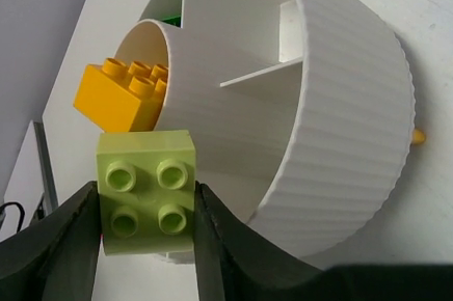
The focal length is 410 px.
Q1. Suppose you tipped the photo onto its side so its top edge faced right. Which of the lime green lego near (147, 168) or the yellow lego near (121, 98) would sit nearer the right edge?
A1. The yellow lego

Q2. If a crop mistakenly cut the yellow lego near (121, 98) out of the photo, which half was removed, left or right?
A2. Left

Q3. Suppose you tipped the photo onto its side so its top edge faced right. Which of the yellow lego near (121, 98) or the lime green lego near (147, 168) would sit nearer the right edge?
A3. The yellow lego

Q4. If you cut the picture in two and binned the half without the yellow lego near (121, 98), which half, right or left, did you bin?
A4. Right

